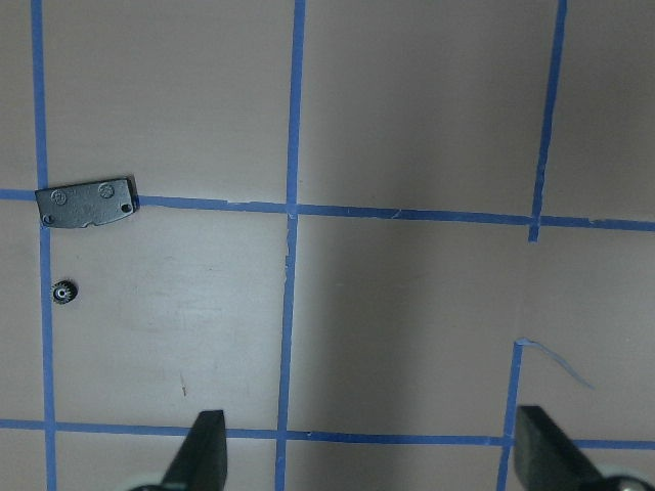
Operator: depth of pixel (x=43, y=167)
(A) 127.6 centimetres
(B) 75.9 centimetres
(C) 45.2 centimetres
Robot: C
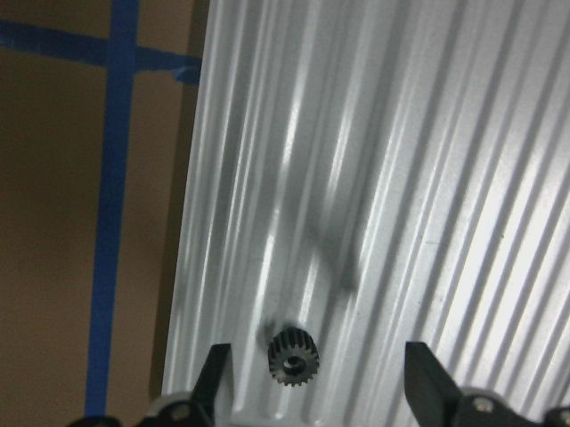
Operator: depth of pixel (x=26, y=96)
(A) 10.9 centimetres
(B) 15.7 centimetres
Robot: B
